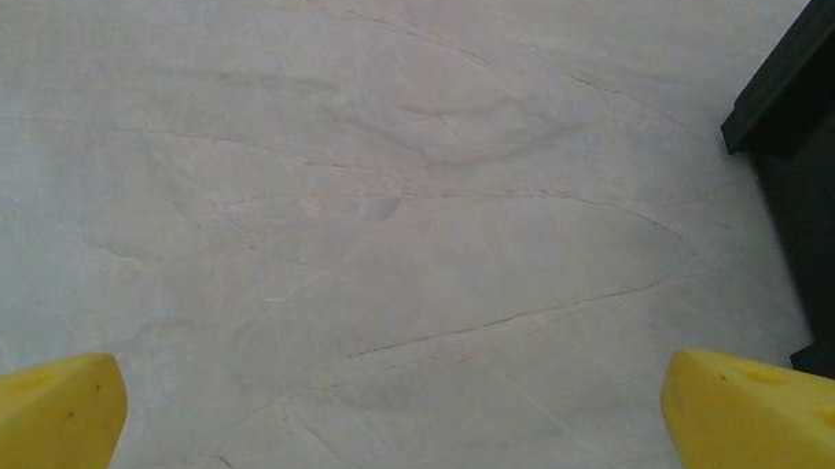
how far should the hand go to the side and up or down to be in front of the black bin at (794,109)
Round it.
right by 13 cm, up by 2 cm
How far should I advance the hand so its fingertips are level with the black bin at (794,109)? Round it.
10 cm
